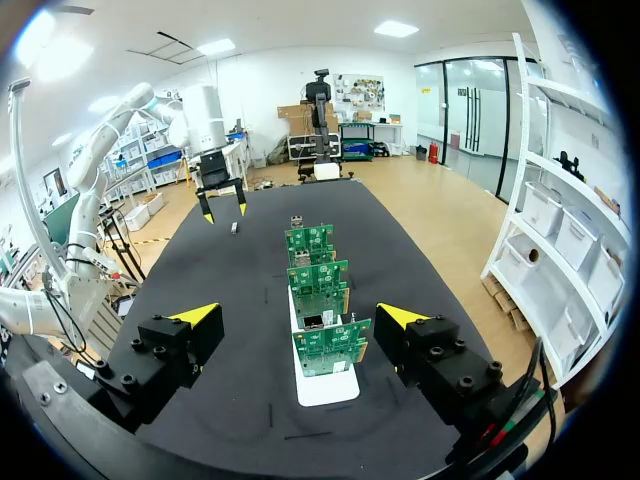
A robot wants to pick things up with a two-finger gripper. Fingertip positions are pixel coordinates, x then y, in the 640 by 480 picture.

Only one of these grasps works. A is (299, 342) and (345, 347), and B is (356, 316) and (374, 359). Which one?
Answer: B

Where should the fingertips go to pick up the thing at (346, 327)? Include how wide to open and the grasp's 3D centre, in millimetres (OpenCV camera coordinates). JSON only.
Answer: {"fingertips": [[285, 350], [376, 332]], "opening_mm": 83, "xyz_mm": [22, 97, 168]}

